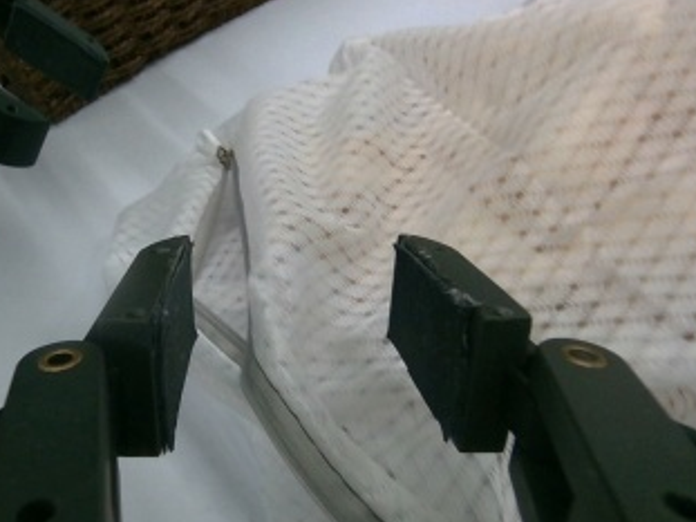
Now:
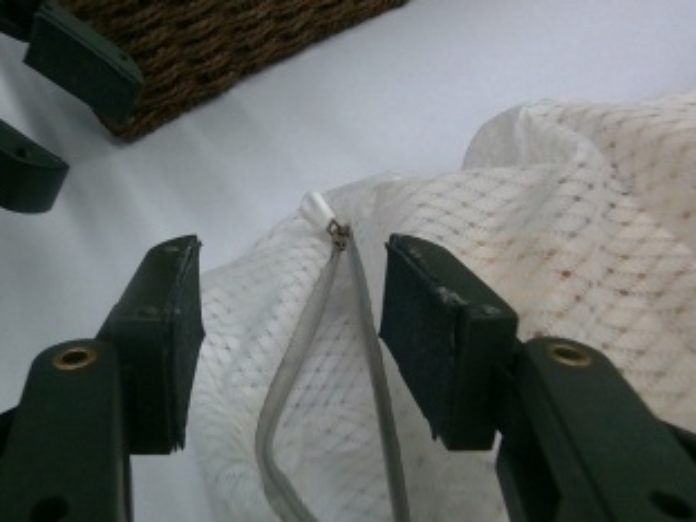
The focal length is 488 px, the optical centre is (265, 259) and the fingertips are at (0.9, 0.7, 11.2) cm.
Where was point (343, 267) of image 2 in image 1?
[229, 183]
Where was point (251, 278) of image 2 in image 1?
[164, 203]
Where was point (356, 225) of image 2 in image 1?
[236, 146]
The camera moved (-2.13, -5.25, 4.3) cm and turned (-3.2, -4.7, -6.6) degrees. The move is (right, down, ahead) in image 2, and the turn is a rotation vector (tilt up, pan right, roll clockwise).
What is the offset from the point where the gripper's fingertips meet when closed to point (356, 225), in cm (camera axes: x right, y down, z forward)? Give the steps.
Match in image 1: (236, 146)
Lens distortion: small
Corrected for the turn = (236, 146) rotated by (3.2, 4.7, 6.6) degrees = (291, 117)
Disparity in y = 117 - 225 = -108 px
Pixels from centre = 117 - 259 = -142 px
Depth = (focal length * move down - pixels from centre * move ahead) / disparity = (488 * (-5.25) - (-142) * 4.3) / (-108) = (-2562 - (-610.6)) / (-108) = -1951.4 / (-108) = 18.1 cm
Right of the camera = (x - centre x) * depth / focal length = (356 - 265) * 18.1 / 488 = 3.4 cm
Down from the camera = (y - centre y) * depth / focal length = (225 - 259) * 18.1 / 488 = -1.3 cm
Offset = (right, down, depth) - fingertips = (3.4, -1.3, 18.1) - (0.9, 0.7, 11.2) = (2.5, -2.0, 6.9) cm
Between the fingers? no
